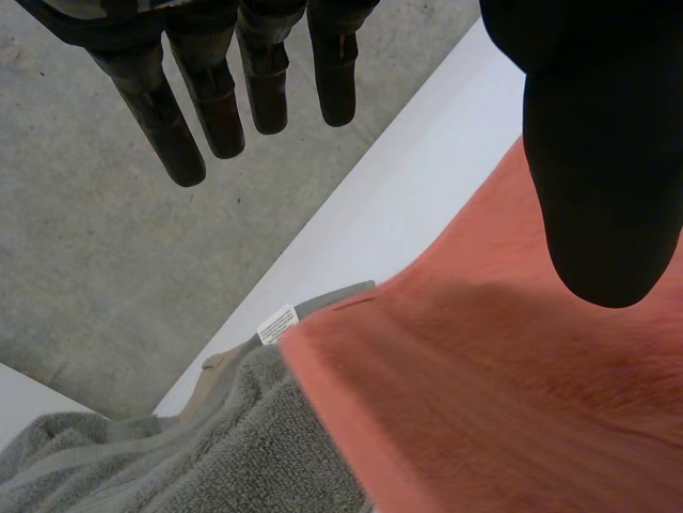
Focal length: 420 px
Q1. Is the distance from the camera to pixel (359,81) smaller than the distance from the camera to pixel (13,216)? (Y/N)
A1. N.

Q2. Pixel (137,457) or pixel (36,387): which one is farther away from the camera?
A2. Pixel (36,387).

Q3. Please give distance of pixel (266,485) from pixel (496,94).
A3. About 0.394m.

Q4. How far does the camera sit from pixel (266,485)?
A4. About 0.199m.

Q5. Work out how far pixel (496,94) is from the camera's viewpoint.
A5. About 0.413m.

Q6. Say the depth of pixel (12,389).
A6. About 0.506m.

